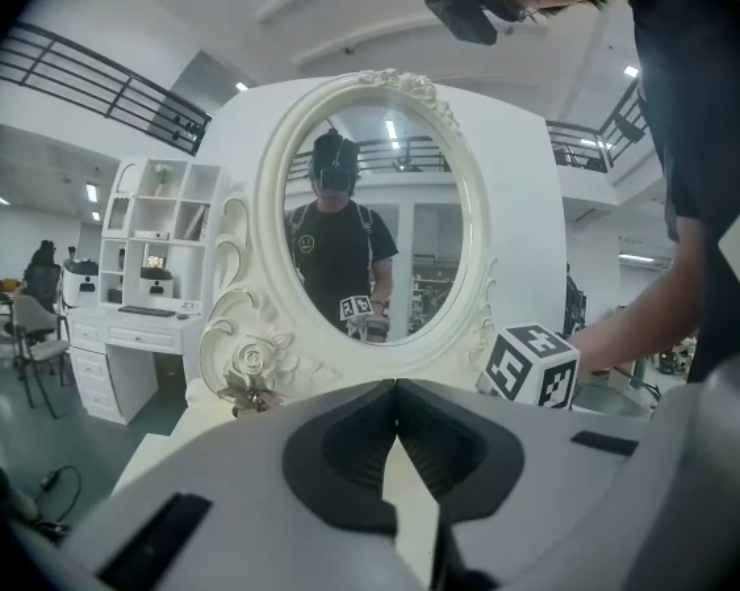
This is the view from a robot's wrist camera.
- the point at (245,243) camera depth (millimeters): 256
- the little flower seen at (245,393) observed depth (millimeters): 210
